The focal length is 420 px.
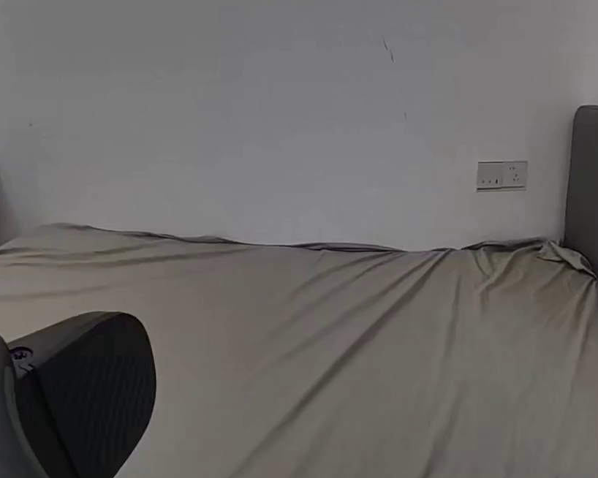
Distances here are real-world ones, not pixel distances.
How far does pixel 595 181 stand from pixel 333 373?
92.8 centimetres

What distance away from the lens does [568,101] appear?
1122 mm

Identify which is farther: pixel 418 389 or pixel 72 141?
pixel 72 141

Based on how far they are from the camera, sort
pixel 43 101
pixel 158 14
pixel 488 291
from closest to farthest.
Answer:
pixel 488 291 → pixel 158 14 → pixel 43 101

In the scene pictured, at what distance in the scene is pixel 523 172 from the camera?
1235 mm

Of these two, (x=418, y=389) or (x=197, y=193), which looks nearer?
(x=418, y=389)

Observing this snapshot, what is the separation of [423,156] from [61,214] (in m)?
1.39

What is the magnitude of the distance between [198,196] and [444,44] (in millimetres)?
953

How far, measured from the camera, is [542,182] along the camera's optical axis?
123.9 centimetres

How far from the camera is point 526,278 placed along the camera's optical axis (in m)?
1.09

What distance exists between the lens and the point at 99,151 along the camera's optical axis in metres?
1.41

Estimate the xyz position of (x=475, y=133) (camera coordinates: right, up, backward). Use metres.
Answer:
(0.561, 0.323, -1.208)

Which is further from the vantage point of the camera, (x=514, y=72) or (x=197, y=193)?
(x=197, y=193)

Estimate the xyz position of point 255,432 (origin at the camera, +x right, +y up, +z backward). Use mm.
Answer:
(-84, -331, -679)

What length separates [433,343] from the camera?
34.54 inches

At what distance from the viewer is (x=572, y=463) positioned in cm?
51.4

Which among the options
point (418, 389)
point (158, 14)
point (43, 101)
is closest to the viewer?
point (418, 389)

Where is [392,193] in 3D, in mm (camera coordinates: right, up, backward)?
(302, 144, -1318)

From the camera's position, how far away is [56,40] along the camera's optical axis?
128.4 centimetres

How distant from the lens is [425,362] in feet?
2.70

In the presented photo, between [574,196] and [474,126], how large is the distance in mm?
421

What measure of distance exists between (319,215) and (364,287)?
0.33 metres

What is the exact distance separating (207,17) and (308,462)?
4.008ft
